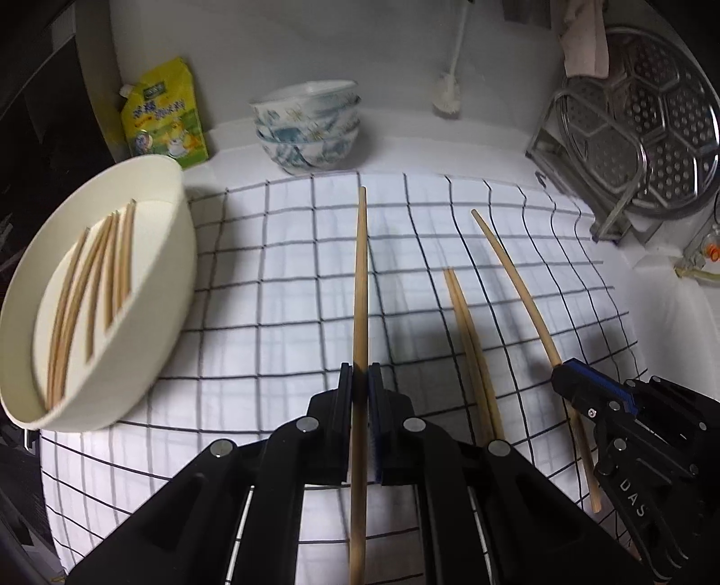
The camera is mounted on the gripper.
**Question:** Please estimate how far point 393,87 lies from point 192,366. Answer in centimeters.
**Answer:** Somewhere around 41.1 centimeters.

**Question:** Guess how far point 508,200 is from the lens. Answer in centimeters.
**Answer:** Maybe 26.3 centimeters.

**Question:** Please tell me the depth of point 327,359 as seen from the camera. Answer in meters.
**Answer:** 0.186 meters, roughly.

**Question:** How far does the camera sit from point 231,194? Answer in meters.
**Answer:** The camera is 0.253 meters from point 231,194.

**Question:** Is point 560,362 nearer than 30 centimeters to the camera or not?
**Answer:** Yes

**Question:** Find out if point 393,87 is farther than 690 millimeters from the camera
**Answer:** No

